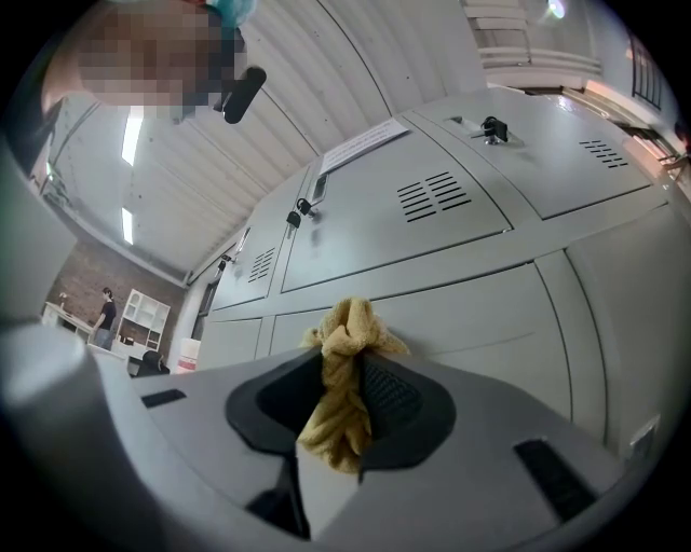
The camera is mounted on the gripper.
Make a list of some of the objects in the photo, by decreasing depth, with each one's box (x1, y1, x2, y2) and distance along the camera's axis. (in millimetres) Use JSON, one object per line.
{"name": "gray metal locker", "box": [212, 167, 308, 310], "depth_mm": 299}
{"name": "gray metal locker", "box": [198, 319, 261, 370], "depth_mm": 248}
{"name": "black padlock", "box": [286, 211, 301, 239], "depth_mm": 225}
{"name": "gray metal locker", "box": [283, 129, 511, 292], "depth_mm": 171}

